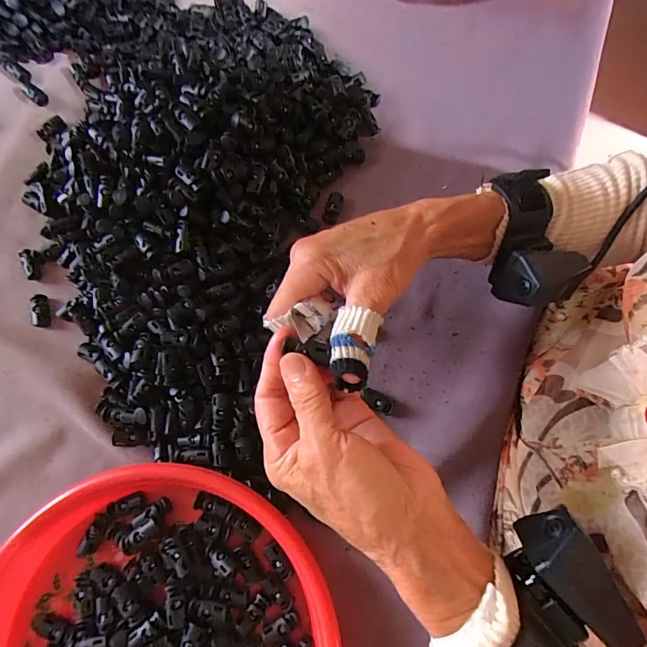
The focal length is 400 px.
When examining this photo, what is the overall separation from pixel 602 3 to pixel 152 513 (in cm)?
64.9

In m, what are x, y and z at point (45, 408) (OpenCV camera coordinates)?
(-0.227, 0.069, 0.324)

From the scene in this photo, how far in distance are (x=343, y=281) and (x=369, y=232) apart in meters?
0.032

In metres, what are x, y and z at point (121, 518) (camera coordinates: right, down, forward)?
(-0.153, 0.147, 0.300)

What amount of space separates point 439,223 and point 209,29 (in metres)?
0.305

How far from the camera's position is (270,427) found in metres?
0.215

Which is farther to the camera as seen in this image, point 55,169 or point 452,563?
point 55,169

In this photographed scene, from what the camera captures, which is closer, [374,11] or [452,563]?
[452,563]

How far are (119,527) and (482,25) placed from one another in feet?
1.916

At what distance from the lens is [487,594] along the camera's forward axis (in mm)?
185

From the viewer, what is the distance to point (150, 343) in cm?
30.6

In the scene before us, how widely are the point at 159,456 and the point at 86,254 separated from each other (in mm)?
173

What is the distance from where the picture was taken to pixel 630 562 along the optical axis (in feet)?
0.675

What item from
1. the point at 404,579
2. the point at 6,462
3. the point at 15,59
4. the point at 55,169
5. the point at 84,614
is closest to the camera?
the point at 404,579

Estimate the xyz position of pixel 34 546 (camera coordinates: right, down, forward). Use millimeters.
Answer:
(-208, 161, 285)

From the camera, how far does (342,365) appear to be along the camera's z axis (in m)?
0.198

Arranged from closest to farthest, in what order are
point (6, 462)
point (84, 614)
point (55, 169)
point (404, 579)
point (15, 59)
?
point (404, 579)
point (84, 614)
point (6, 462)
point (55, 169)
point (15, 59)

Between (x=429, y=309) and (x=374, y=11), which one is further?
(x=374, y=11)

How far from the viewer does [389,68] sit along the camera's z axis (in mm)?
394

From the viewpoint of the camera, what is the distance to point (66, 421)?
0.323 m

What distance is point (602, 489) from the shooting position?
0.829 feet

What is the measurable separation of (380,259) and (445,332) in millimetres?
147

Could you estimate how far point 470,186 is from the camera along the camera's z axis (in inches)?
14.62
